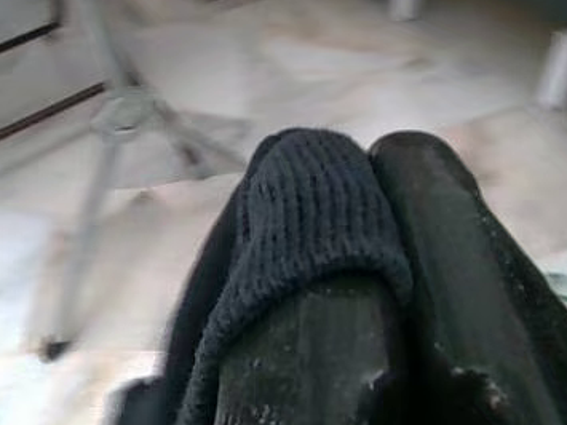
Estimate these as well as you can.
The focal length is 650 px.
Please tell me whether the spot at pixel x=419, y=283 or the spot at pixel x=2, y=272 is farther from the camera.
The spot at pixel x=2, y=272

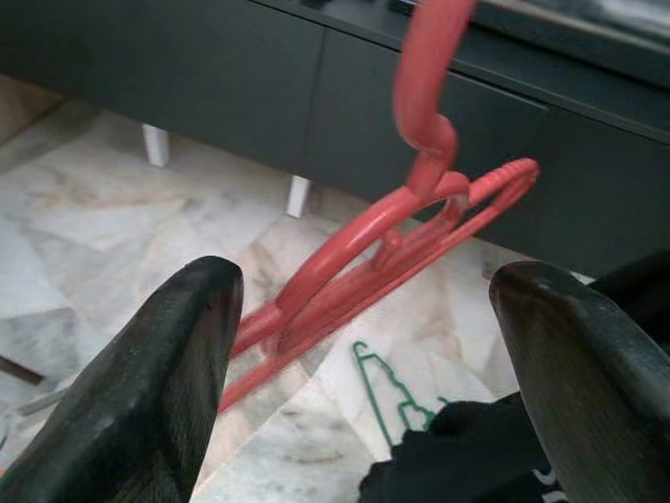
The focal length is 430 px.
Please tell me whether the spot at pixel x=155, y=241 or the spot at pixel x=525, y=327 is farther from the camera.
The spot at pixel x=155, y=241

